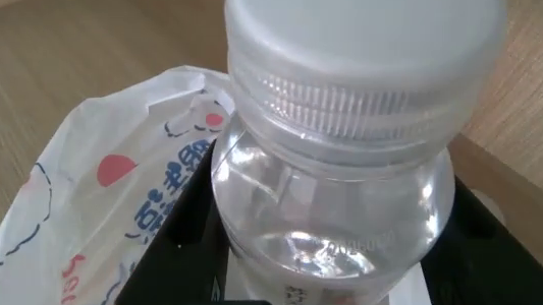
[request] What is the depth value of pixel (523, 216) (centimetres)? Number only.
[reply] 29.3
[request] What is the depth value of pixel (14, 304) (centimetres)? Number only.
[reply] 17.0
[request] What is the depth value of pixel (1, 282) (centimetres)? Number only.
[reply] 16.4
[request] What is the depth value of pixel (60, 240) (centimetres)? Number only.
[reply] 20.6
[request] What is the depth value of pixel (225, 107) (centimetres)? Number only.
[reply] 23.2
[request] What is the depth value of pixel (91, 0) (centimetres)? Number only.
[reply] 48.6
